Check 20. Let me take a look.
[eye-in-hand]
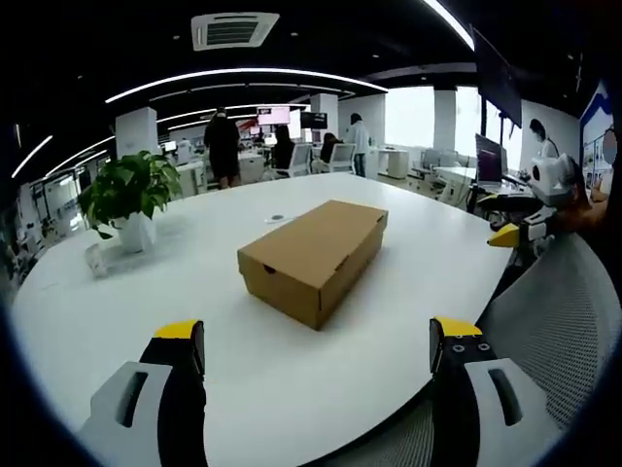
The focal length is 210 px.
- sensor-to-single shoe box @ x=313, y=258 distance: 0.29 m.
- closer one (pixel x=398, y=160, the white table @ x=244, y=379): The white table @ x=244, y=379.
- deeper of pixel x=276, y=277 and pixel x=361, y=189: Pixel x=361, y=189.
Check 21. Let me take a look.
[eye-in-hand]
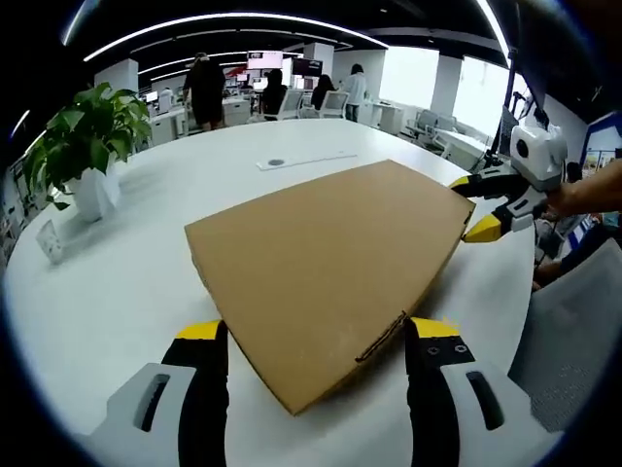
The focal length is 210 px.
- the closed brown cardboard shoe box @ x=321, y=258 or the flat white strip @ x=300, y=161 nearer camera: The closed brown cardboard shoe box.
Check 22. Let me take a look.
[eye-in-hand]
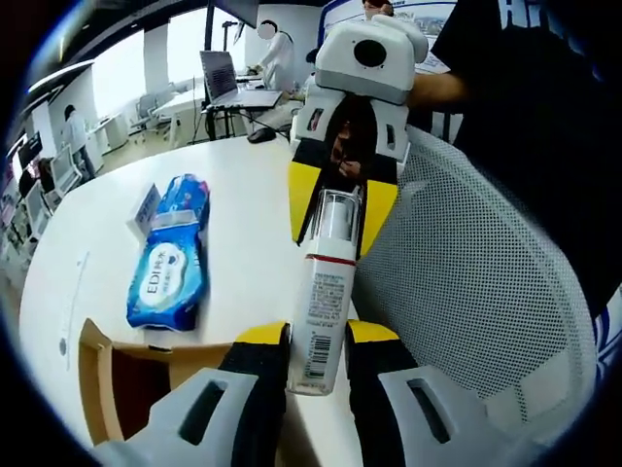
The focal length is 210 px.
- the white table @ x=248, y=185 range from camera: 0.43 m.
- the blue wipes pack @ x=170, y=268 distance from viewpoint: 0.24 m.
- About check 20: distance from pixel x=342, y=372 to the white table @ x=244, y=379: 0.13 m.
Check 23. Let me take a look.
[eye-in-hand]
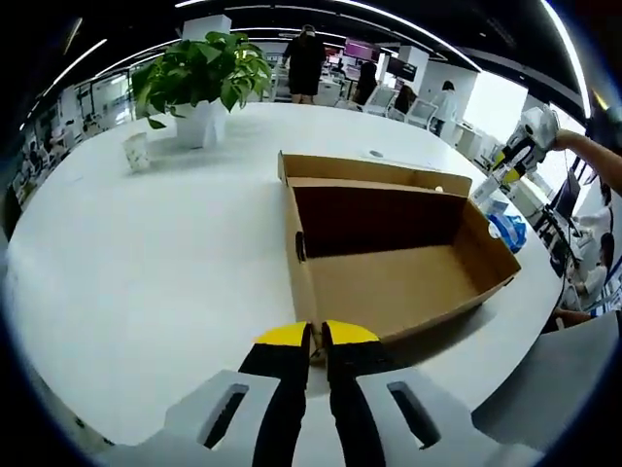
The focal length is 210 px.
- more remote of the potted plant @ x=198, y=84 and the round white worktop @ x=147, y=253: The potted plant.
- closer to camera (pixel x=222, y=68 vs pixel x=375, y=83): Pixel x=222, y=68.
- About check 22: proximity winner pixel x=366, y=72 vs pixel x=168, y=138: Pixel x=366, y=72.
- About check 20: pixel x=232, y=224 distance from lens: 0.63 m.
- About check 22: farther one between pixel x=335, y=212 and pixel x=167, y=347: Pixel x=167, y=347.
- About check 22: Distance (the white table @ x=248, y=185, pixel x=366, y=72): 0.37 m.
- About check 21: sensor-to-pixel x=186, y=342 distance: 0.07 m.
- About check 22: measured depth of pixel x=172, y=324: 0.18 m.
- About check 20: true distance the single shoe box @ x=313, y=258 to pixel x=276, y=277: 0.06 m.
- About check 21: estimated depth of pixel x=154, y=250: 0.23 m.
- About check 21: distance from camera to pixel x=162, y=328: 0.15 m.
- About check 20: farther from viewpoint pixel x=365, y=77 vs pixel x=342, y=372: Pixel x=365, y=77.
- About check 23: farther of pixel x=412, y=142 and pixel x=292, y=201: Pixel x=412, y=142.
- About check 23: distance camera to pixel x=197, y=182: 0.33 m.
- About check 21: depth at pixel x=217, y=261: 0.12 m.
